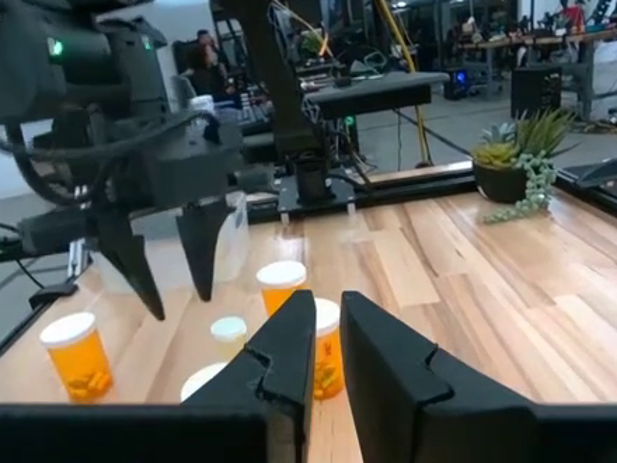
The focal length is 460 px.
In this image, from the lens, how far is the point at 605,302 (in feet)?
1.394

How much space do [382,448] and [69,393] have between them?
40.4 centimetres

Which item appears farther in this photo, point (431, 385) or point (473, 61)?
point (473, 61)

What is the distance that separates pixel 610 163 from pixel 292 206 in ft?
1.537

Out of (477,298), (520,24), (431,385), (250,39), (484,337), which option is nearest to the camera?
(431,385)

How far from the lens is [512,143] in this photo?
0.681 metres

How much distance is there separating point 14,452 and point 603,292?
1.663ft

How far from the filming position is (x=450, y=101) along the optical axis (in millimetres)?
4859

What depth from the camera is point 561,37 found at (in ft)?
13.213

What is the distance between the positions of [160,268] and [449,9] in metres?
4.724

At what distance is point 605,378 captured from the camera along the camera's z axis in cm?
34.1

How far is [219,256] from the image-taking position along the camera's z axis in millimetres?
563

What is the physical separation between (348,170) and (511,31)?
4405mm

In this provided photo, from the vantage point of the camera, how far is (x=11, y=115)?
237 mm

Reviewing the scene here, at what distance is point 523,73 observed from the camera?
13.392 feet

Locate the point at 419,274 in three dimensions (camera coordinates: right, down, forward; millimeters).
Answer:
(127, 49, 524)

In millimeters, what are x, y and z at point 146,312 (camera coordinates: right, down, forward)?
(-191, 95, 528)

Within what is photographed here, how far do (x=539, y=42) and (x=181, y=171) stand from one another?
186.96 inches

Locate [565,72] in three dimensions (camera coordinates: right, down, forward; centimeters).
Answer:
(233.1, -144.5, 418.0)

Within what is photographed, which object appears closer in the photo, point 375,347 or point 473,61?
point 375,347

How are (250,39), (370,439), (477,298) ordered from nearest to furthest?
1. (370,439)
2. (477,298)
3. (250,39)

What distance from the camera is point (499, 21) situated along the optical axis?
174.56 inches
